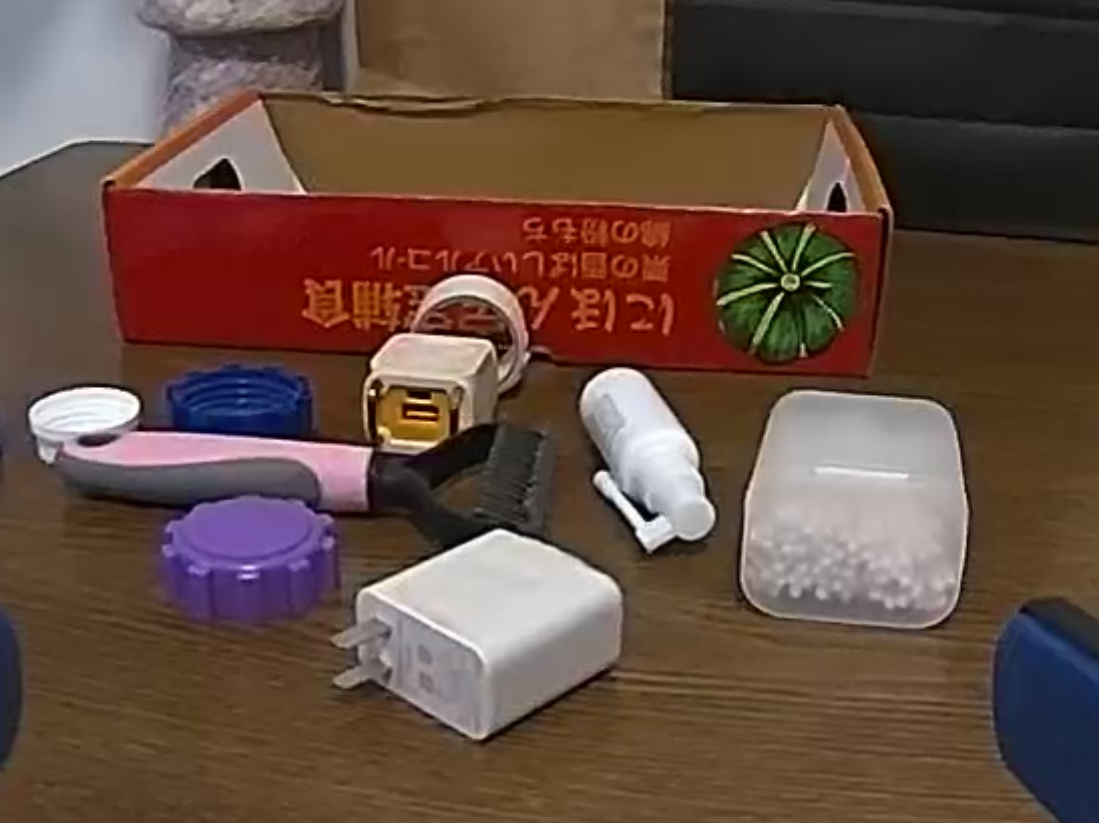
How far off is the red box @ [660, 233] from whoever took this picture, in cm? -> Estimated at 59.8 centimeters.
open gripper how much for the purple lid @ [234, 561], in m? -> I'd put it at 0.053 meters.
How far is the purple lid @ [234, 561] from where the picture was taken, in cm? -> The depth is 42.5 centimeters.
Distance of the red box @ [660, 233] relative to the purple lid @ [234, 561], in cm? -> Somewhere around 24.3 centimeters.
